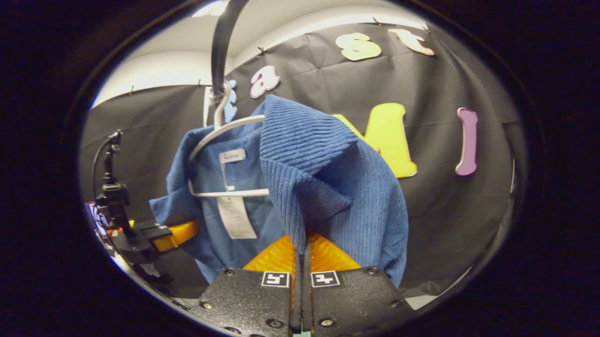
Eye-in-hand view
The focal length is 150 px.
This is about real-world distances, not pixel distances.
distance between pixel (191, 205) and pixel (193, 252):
111 mm
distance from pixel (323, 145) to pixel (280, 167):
36 mm
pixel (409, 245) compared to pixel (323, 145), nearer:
pixel (323, 145)
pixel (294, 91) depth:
627 mm
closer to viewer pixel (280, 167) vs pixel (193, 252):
pixel (280, 167)
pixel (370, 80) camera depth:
464 mm
